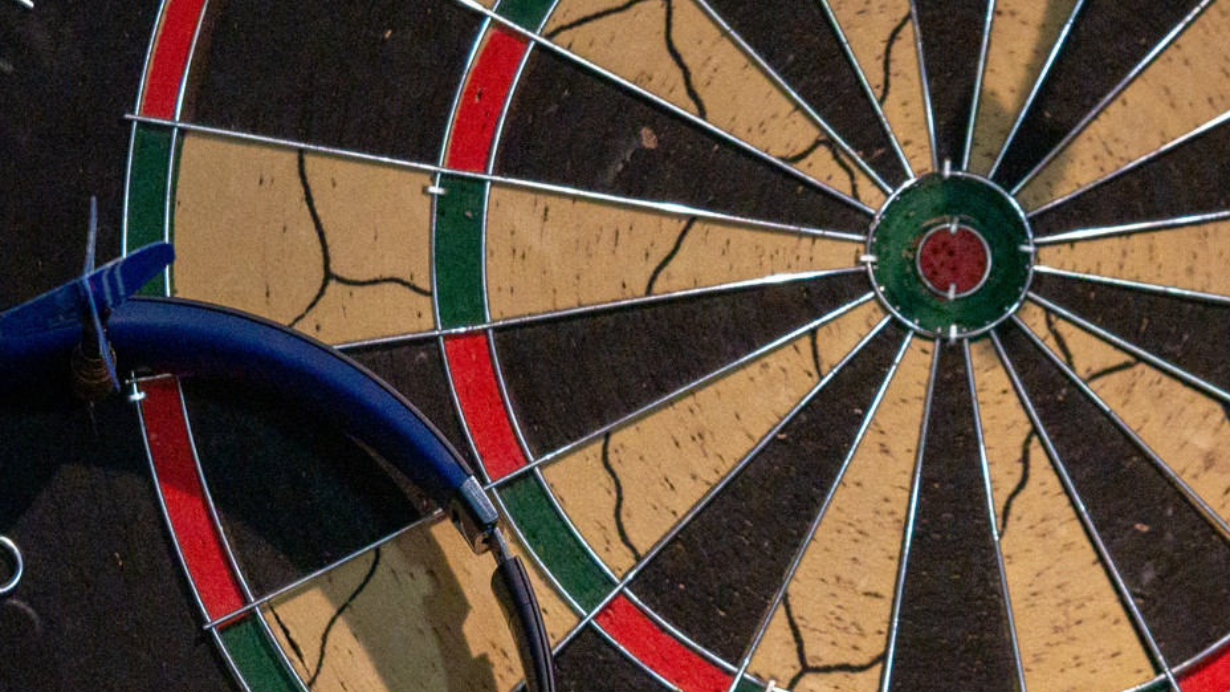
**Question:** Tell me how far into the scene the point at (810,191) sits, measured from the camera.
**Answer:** about 45.2 cm

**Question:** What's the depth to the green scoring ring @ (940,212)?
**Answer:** about 45.2 cm

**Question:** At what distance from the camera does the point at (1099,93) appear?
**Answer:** about 45.0 cm

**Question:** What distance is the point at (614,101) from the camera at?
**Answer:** about 45.0 cm

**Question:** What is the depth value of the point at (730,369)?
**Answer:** about 45.2 cm

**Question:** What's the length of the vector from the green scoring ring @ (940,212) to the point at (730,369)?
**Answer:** about 5.4 cm

